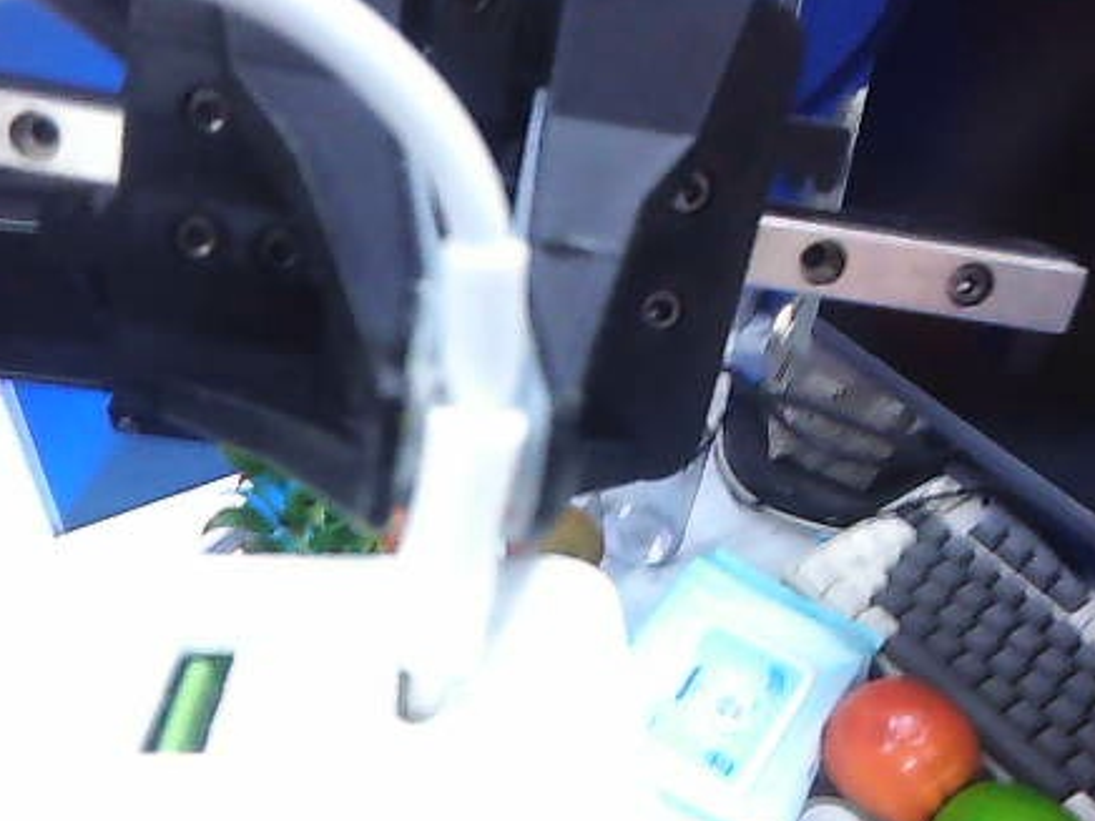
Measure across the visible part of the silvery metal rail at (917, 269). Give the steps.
Physical size ~ 1.2 cm
Endpoints: (911, 311), (923, 234)
Size in pixels = sqrt((923 - 911)**2 + (311 - 234)**2) = 78 px
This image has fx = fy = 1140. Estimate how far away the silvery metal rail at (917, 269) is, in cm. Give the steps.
Depth = focal length * physical size / size in pixels = 1140 * 1.2 / 78 = 17.5 cm
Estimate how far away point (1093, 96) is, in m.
0.47
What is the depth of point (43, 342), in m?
0.28
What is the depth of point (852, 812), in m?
0.61
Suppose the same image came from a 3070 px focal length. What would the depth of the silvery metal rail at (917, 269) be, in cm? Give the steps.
Depth = focal length * physical size / size in pixels = 3070 * 1.2 / 78 = 47.2 cm
